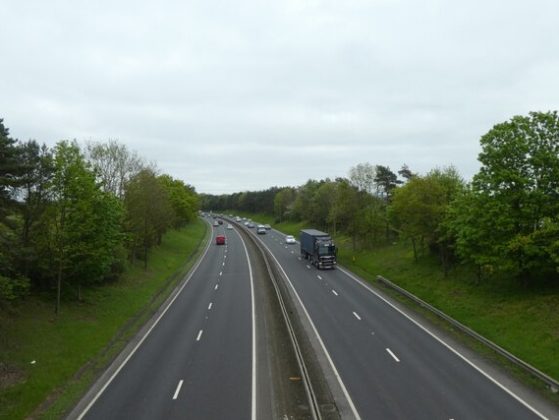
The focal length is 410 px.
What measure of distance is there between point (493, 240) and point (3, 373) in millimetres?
30777

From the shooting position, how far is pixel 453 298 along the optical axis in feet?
105

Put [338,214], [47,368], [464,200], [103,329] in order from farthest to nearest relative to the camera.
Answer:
1. [338,214]
2. [464,200]
3. [103,329]
4. [47,368]

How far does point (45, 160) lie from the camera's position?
29.0 meters

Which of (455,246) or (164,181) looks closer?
(455,246)

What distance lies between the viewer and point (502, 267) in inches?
1107

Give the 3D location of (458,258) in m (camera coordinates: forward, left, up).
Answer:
(41.00, -17.99, -4.85)

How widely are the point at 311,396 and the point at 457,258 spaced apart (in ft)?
98.5

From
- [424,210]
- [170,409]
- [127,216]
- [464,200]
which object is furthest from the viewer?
[127,216]

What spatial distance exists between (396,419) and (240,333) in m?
13.0

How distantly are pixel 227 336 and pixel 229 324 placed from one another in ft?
9.22

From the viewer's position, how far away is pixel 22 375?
2016cm

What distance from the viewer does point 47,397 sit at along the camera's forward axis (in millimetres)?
17967

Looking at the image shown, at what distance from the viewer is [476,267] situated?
34.1 m

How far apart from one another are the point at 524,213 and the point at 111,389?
27.3m

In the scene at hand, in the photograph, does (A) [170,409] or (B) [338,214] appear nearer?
(A) [170,409]

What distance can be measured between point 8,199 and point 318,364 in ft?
62.3

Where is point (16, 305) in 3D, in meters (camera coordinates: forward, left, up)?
(28.37, 17.86, -6.47)

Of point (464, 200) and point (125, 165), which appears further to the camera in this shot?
point (125, 165)

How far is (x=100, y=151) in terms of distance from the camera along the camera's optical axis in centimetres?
4884

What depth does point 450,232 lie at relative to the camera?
34.6m

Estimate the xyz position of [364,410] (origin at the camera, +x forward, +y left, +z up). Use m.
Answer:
(15.56, -3.25, -7.61)

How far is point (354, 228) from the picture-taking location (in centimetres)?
5995
